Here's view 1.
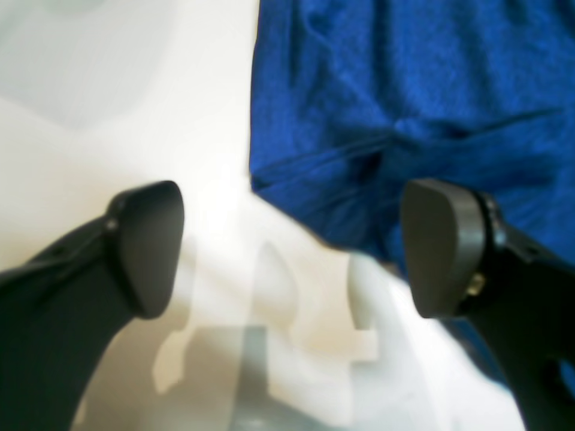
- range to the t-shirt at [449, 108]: 0.16 m
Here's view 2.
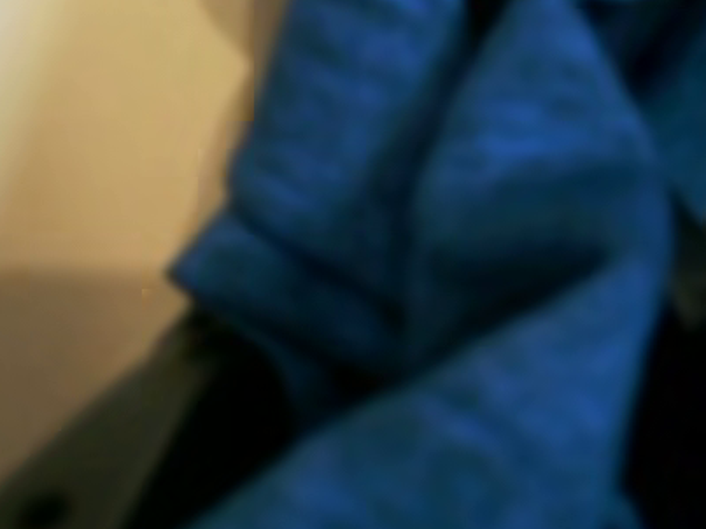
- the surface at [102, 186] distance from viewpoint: 0.12 m
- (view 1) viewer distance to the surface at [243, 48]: 0.19 m
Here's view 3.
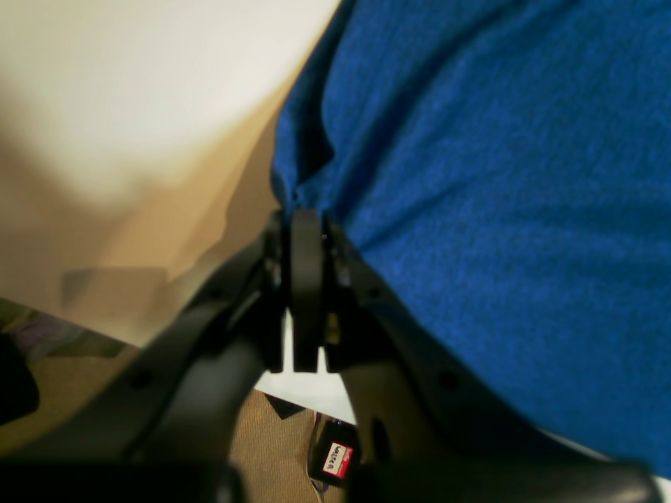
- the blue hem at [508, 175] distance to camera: 0.16 m
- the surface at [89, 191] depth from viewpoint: 0.16 m
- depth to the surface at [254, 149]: 0.16 m
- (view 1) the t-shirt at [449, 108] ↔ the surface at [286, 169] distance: 0.09 m
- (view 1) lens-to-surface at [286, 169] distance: 0.17 m
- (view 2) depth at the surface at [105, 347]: 0.13 m
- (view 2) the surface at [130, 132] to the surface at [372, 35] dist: 0.04 m
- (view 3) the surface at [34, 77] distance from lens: 0.16 m
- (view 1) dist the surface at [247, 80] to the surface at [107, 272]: 0.14 m
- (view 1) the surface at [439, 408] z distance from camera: 0.13 m
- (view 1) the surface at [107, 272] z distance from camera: 0.08 m
